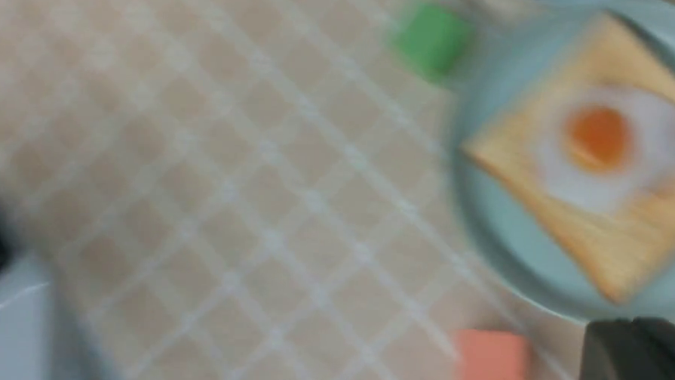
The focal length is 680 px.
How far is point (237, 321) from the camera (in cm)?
44.5
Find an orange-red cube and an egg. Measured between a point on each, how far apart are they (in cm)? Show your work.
Orange-red cube: pixel (492, 350), depth: about 37.0 cm
Egg: pixel (616, 143), depth: about 38.4 cm
Gap across the image: about 13.4 cm
Depth gap = 38.4 - 37.0 = 1.4 cm
Distance = sqrt(gap across the image^2 + depth gap^2) = sqrt(13.4^2 + 1.4^2) = 13.5 cm
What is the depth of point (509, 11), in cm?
43.7
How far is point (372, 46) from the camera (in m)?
0.457
